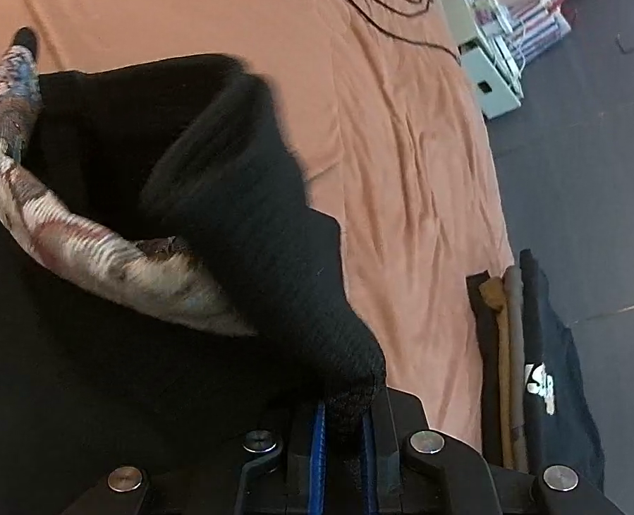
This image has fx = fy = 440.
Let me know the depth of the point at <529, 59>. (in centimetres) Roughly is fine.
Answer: 148 centimetres
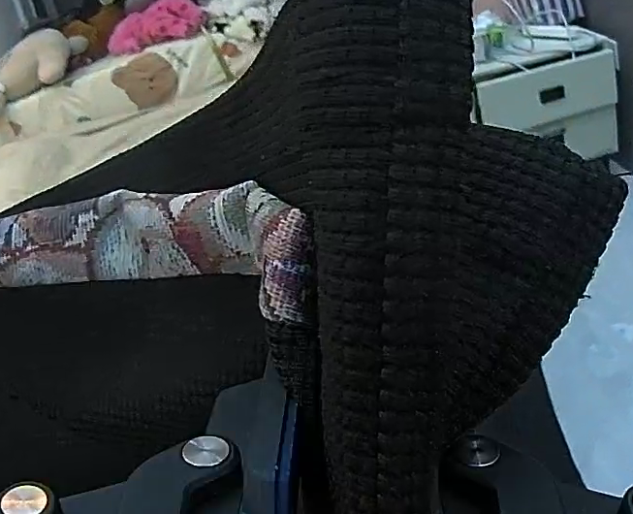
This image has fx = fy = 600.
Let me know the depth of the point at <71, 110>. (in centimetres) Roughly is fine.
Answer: 170 centimetres
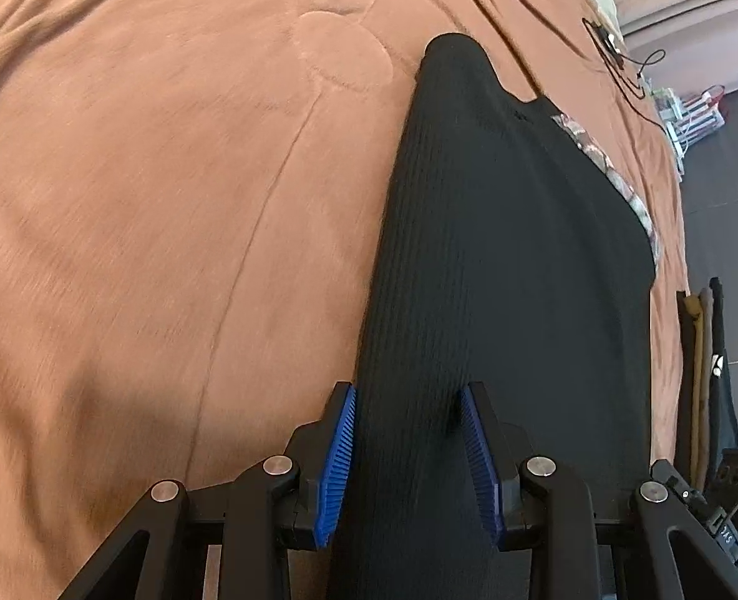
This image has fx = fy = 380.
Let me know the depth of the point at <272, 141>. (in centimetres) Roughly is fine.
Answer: 12 centimetres
